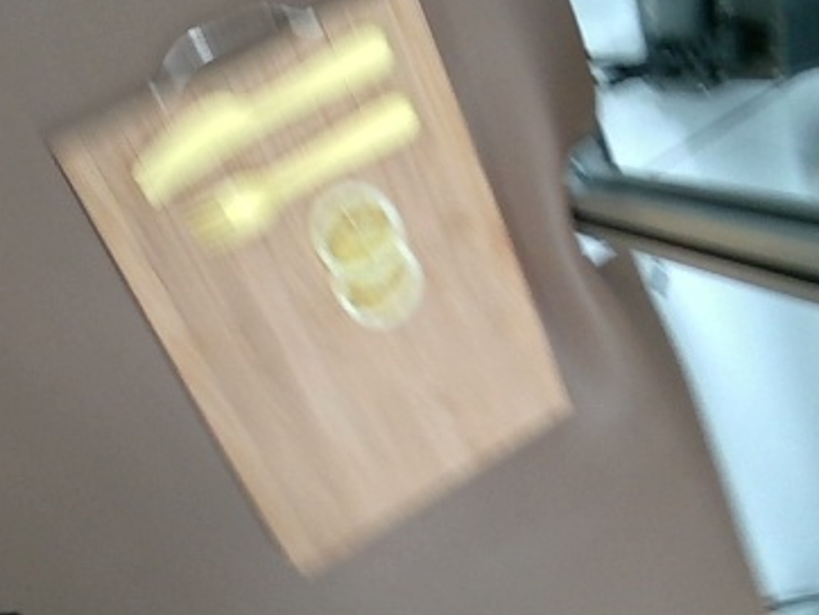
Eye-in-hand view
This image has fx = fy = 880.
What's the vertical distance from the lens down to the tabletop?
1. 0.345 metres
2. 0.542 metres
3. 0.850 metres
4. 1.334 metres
2
